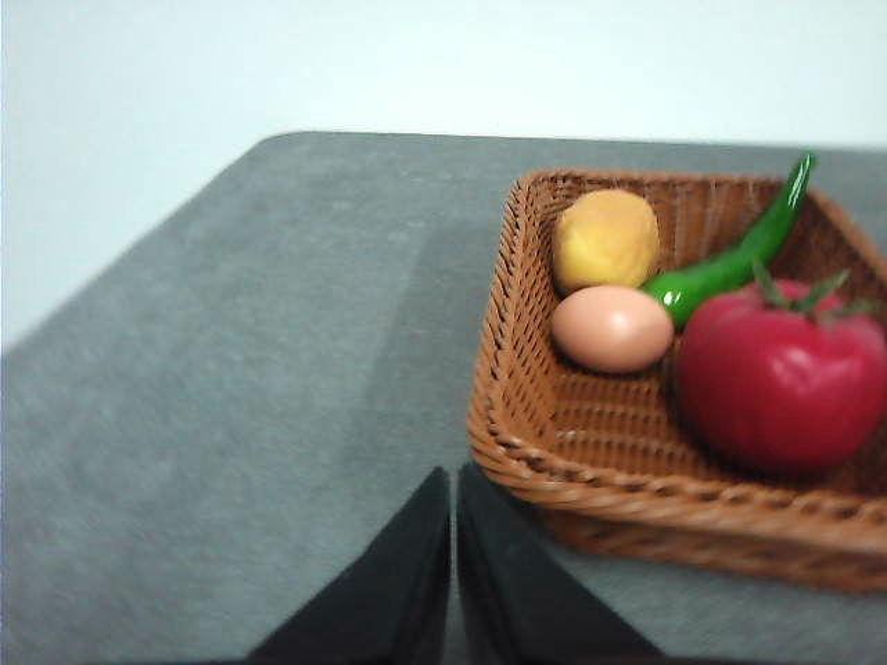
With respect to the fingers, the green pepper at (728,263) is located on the right.
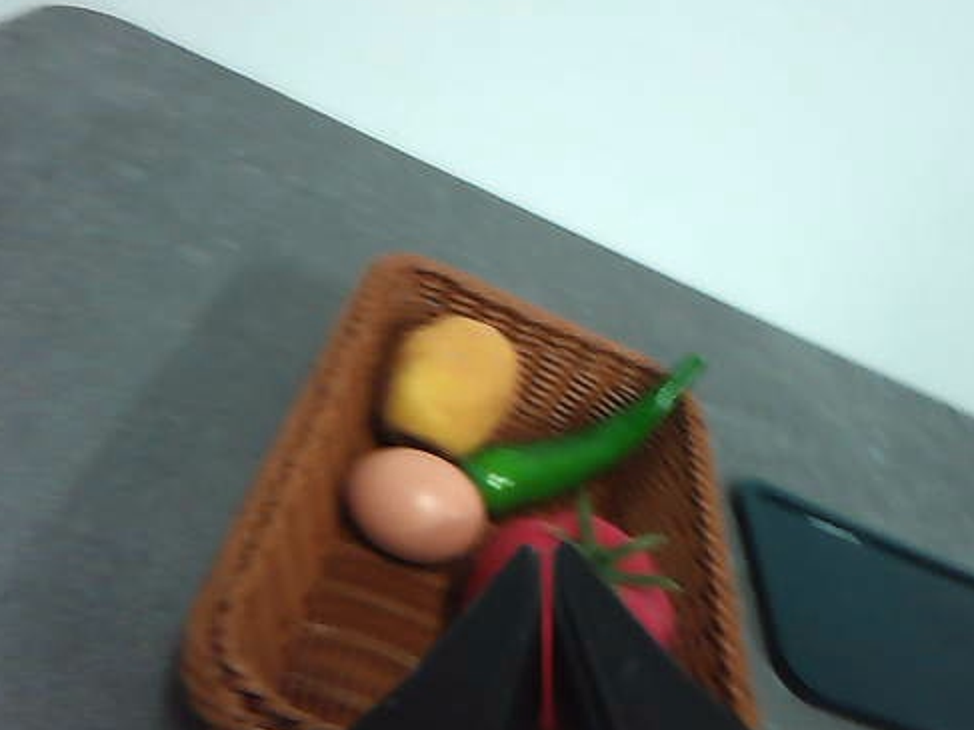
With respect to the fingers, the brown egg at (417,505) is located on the left.
